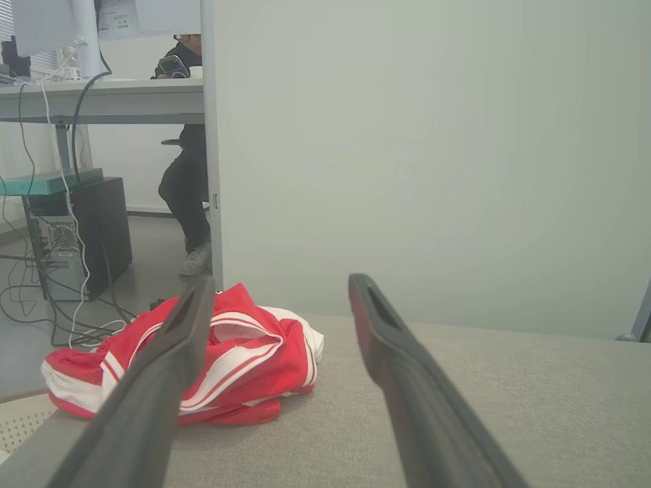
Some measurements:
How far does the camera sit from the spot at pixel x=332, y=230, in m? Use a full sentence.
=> The spot at pixel x=332, y=230 appears at a camera distance of 0.798m.
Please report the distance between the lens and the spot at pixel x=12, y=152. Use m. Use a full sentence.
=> Along the camera's viewing axis, the spot at pixel x=12, y=152 is 2.203m out.
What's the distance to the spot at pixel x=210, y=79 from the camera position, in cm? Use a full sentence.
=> In camera coordinates, the spot at pixel x=210, y=79 has a depth of 72.5cm.
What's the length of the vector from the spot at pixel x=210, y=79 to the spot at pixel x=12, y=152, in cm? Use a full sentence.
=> The spot at pixel x=210, y=79 and the spot at pixel x=12, y=152 sit about 252.0cm from each other.
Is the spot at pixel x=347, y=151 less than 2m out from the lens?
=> Yep
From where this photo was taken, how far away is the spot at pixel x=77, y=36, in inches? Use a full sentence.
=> The range from the camera to the spot at pixel x=77, y=36 is 31.7in.
